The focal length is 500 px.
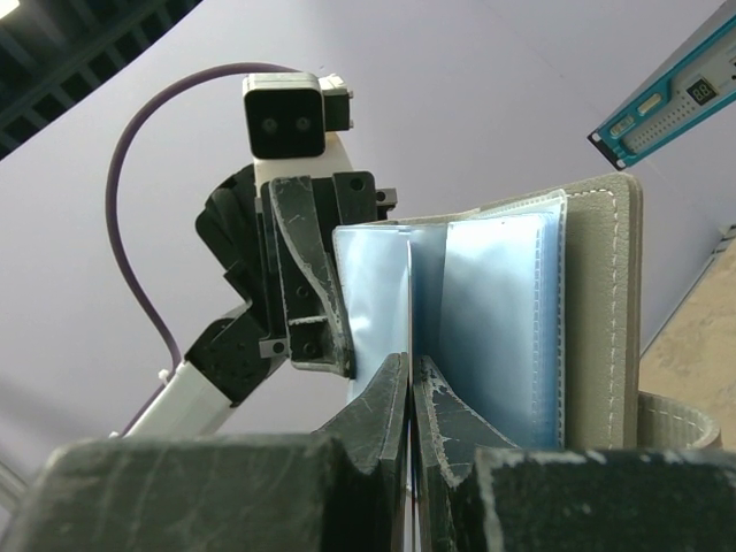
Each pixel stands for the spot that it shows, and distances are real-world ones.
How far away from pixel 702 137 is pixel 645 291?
10.29 inches

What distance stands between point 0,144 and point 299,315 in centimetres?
285.0

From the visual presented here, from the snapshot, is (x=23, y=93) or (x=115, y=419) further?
(x=23, y=93)

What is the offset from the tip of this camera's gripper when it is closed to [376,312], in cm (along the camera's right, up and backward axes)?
(-1.0, 1.6, -2.2)

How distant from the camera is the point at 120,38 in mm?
2493

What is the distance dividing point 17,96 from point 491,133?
8.358 feet

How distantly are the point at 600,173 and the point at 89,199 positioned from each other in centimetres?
81.1

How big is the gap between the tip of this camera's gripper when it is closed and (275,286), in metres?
0.147

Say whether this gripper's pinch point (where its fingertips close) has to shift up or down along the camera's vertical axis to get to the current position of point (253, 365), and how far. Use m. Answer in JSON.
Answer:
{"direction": "down", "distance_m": 0.038}

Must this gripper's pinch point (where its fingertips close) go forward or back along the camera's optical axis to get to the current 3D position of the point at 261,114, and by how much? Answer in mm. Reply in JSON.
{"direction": "forward", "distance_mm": 126}

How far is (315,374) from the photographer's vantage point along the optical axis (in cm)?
75.4

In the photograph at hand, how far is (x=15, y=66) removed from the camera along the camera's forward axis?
2.487 m

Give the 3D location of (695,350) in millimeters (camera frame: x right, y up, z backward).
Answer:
(438, -99, -623)

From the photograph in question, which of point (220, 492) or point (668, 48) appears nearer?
point (220, 492)

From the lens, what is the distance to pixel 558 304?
0.346 feet

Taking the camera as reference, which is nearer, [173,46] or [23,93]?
[173,46]

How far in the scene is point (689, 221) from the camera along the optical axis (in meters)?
0.831

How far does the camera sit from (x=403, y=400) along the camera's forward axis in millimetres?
103

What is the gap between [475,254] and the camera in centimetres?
12.2

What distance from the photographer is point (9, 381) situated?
0.735m

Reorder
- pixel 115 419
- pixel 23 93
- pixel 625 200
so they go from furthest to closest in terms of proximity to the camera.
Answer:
1. pixel 23 93
2. pixel 115 419
3. pixel 625 200

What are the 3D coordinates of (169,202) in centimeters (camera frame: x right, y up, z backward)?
(-29.2, 10.8, -77.4)

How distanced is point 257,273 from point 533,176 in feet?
1.965

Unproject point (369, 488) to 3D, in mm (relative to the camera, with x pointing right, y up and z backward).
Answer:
(0, -18, -41)

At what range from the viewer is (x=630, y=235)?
0.321 ft

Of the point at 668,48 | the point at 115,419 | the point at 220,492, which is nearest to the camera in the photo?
the point at 220,492

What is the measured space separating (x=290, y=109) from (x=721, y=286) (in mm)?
693
